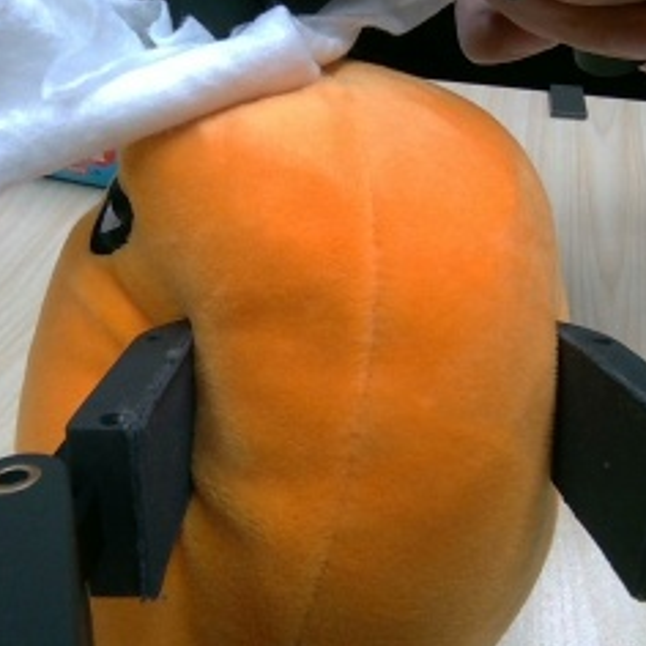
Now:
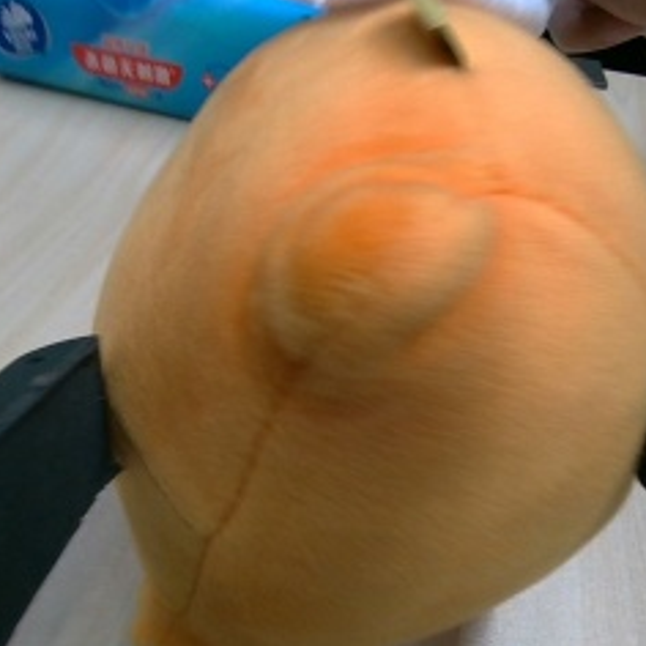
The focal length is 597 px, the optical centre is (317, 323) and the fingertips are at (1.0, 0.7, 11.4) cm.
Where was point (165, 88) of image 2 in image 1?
[102, 165]
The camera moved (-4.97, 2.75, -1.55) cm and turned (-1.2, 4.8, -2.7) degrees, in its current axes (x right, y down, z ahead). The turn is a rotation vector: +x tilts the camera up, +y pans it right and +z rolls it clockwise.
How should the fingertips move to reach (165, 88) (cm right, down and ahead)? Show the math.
In image 1: (102, 165)
Lens distortion: small
Without the rotation = (102, 165) rotated by (1.2, -4.8, 2.7) degrees = (51, 134)
Parallax in x = 51 - 165 = -114 px
Pixels from centre = 51 - 317 = -266 px
Depth = (focal length · move right - pixels from centre · move ahead) / parallax = (597 · (-4.97) - (-266) · (-1.55)) / (-114) = (-2967.09 - 412.3) / (-114) = -3379.39 / (-114) = 29.6 cm
Right of the camera = (x - centre x) · depth / focal length = (165 - 317) · 29.6 / 597 = -7.5 cm
Down from the camera = (y - centre y) · depth / focal length = (88 - 323) · 29.6 / 597 = -11.7 cm
Offset = (right, down, depth) - fingertips = (-7.5, -11.7, 29.6) - (1.0, 0.7, 11.4) = (-8.5, -12.4, 18.2) cm
Between the fingers? no
